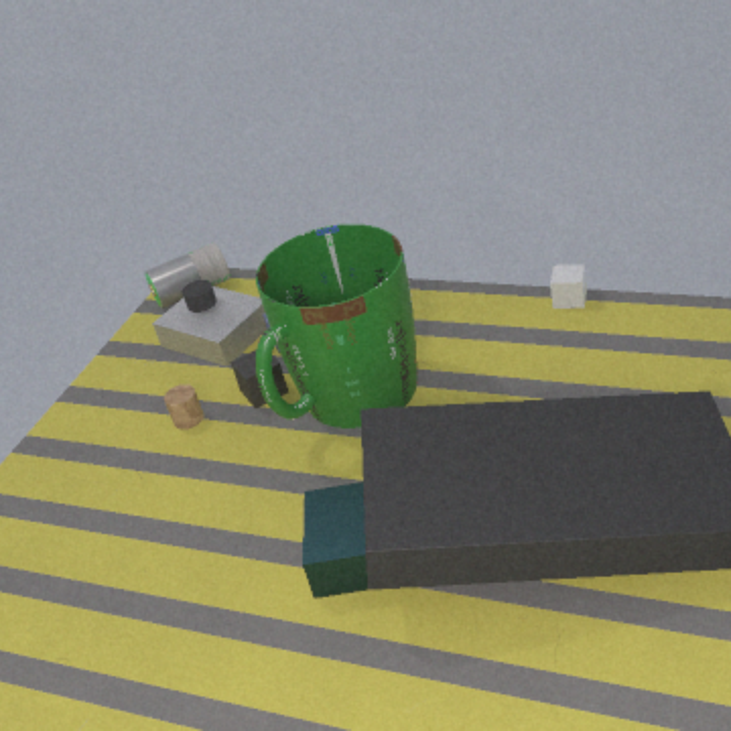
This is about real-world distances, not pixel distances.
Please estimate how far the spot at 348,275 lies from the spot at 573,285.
161 millimeters
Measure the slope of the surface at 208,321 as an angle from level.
1°
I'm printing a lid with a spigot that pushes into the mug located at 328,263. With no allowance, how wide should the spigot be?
93 millimeters
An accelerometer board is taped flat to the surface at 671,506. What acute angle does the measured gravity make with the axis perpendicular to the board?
9°
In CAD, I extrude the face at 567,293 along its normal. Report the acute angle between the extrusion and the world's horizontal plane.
2°
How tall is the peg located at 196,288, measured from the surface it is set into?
14 millimeters
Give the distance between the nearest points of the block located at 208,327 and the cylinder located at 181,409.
48 millimeters
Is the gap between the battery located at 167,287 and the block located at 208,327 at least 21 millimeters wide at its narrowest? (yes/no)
No
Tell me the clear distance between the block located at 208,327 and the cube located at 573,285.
214 millimeters
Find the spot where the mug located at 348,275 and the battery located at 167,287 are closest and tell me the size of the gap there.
152 millimeters
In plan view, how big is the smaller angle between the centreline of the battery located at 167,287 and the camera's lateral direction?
27°
